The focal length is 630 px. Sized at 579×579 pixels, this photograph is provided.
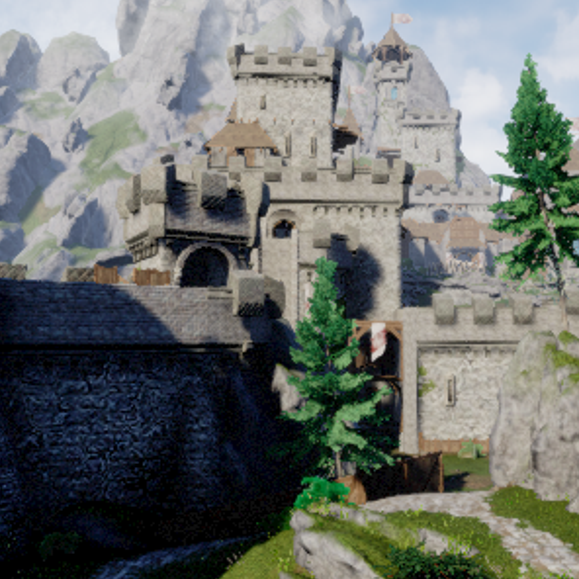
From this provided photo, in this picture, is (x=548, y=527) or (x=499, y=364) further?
(x=499, y=364)

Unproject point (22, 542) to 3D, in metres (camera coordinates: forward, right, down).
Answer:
(24.76, -9.87, 9.60)

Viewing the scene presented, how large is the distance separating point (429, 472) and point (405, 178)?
30.0 meters

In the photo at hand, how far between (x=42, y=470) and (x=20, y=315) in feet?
20.6

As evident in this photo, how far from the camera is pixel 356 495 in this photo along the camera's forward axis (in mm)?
25449

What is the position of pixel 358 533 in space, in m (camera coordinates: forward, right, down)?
(17.26, 2.03, 6.86)

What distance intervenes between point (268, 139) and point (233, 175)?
13.1 meters

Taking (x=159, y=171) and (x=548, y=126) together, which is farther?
(x=159, y=171)

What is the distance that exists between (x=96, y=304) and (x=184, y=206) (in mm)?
8571

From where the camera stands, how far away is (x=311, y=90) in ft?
219

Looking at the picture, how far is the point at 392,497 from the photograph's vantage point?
995 inches

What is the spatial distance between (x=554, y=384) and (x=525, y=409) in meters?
1.74

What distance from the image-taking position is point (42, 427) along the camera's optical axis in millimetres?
26584

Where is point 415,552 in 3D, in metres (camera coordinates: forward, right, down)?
(14.00, 2.96, 6.09)

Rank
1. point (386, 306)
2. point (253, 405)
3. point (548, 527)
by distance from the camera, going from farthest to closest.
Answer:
point (386, 306) > point (253, 405) > point (548, 527)

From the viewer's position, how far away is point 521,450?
23.8 m

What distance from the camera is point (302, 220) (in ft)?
175

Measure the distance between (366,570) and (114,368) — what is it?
16217 millimetres

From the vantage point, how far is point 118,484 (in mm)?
27732

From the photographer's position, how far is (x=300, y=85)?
66.9 meters

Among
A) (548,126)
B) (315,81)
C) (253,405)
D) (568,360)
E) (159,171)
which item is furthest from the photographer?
(315,81)

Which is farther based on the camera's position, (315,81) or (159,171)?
(315,81)

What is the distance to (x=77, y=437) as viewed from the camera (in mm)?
27140
